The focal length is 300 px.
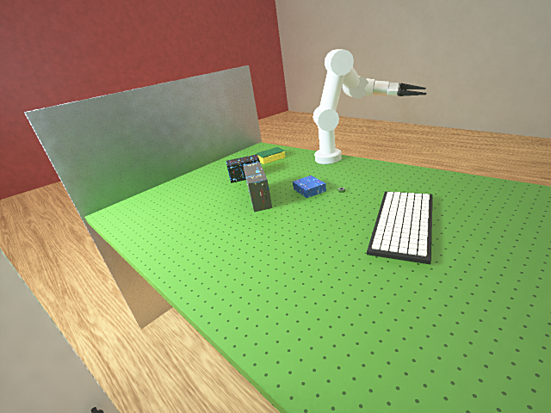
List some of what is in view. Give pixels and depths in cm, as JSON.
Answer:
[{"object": "box", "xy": [238, 167], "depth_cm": 114.4}, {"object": "keyboard", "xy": [403, 228], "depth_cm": 72.3}]

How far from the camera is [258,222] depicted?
878 millimetres

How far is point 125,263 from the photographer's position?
1246mm

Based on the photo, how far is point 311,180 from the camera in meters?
1.01

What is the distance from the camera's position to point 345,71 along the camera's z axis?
1.04 meters

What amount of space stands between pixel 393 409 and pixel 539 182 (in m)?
2.29

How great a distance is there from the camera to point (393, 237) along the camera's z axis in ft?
2.28

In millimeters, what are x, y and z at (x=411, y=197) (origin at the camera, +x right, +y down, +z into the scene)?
(387, -26, 842)

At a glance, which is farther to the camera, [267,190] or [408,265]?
[267,190]

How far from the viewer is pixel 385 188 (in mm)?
945

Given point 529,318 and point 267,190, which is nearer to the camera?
point 529,318

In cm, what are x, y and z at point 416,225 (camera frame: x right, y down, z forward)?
(34.2, 4.7, 72.2)

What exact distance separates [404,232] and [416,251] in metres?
0.07

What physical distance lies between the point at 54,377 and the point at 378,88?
1277 mm

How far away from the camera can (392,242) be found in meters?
0.68

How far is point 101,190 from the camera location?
1.11 m

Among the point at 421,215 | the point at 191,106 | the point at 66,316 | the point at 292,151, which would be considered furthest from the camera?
the point at 66,316

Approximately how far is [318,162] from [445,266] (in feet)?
2.25
